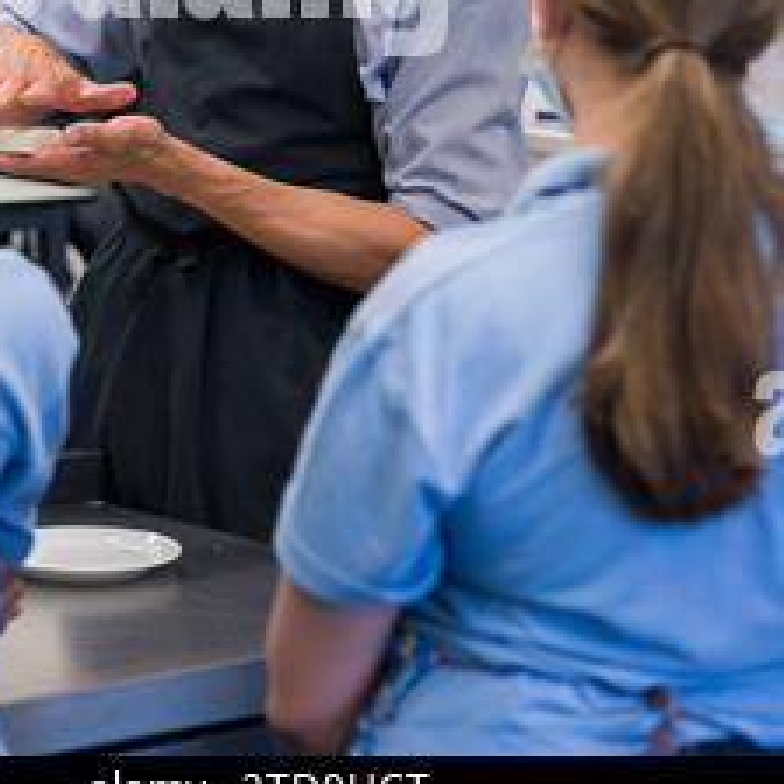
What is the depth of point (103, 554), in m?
2.262
